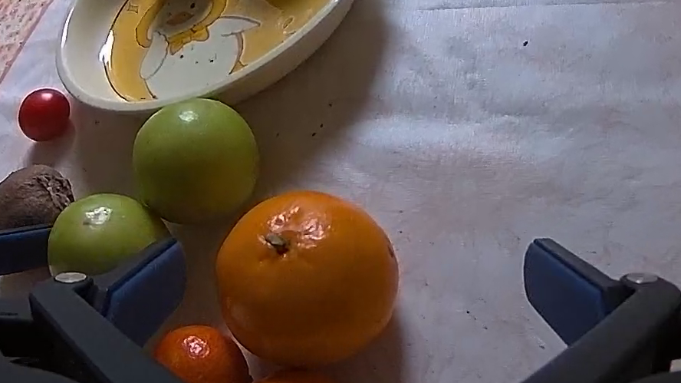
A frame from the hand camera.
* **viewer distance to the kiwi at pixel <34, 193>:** 0.238 m
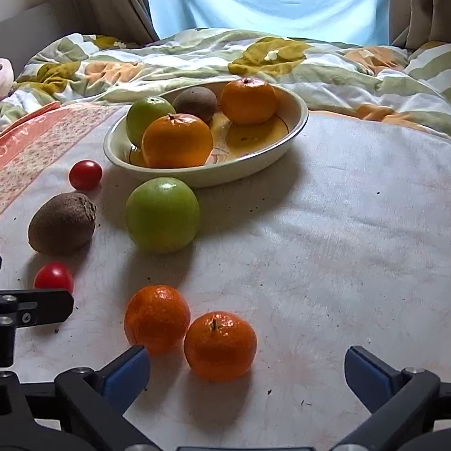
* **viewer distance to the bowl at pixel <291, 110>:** 0.338 m
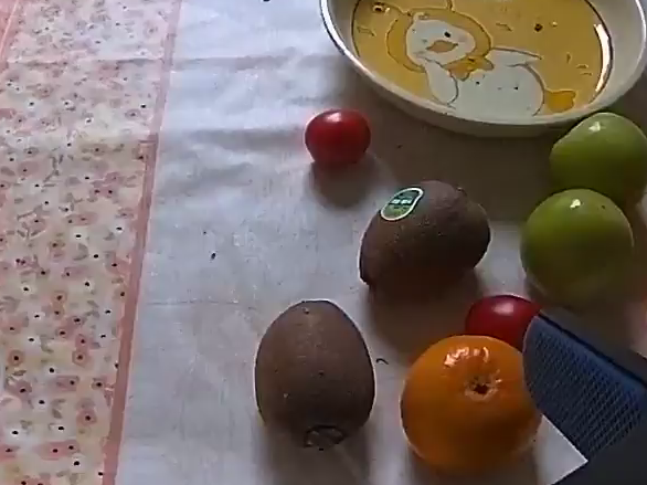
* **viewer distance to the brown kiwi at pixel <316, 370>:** 0.323 m
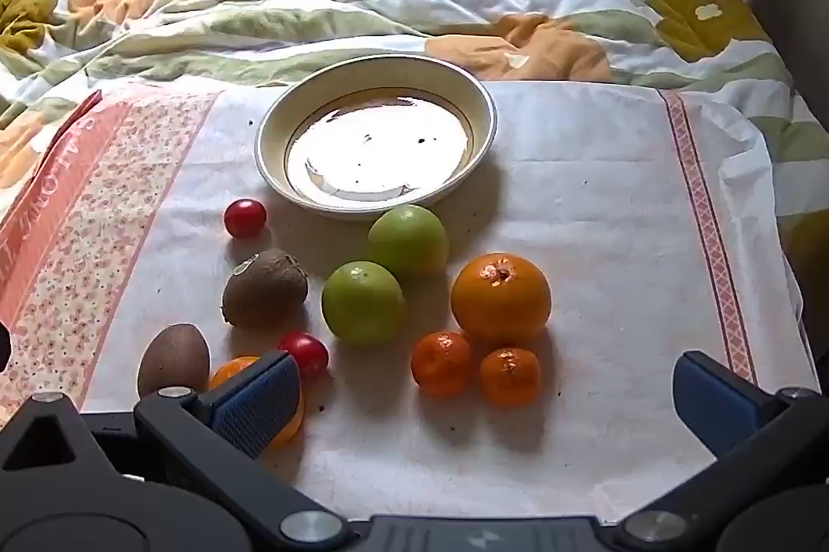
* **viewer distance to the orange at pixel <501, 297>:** 0.347 m
